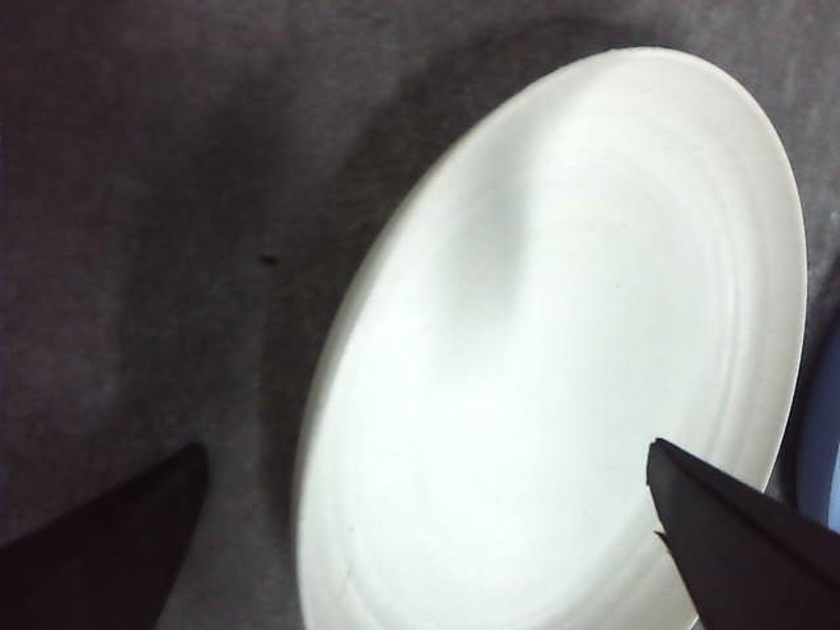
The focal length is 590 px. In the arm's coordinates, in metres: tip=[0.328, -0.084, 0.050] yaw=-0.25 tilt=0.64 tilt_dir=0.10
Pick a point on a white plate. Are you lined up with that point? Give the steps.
White plate: pixel (551, 381)
Going straight down, the gripper lands at: (365, 421)
Gap right in the picture ~ 0.066 m
Gap up in the picture ~ 0.000 m
Picture right, in the arm's axes = (cos(yaw), sin(yaw)) = (cos(-0.25), sin(-0.25)) = (0.969, -0.247)
Picture up, in the arm's axes = (-sin(yaw), cos(yaw)) = (0.247, 0.969)
Move = gap right * picture right + gap up * picture up = 0.066 * (0.969, -0.247) + 0.000 * (0.247, 0.969) = (0.064, -0.016) m
Target = tip + move = (0.328, -0.084) + (0.064, -0.016) = (0.392, -0.100) m
Distance to move = sqrt(0.064**2 + (-0.016)**2) = 0.066 m
Lined up (within 0.02 m)? 0.066 >= 0.02, so no
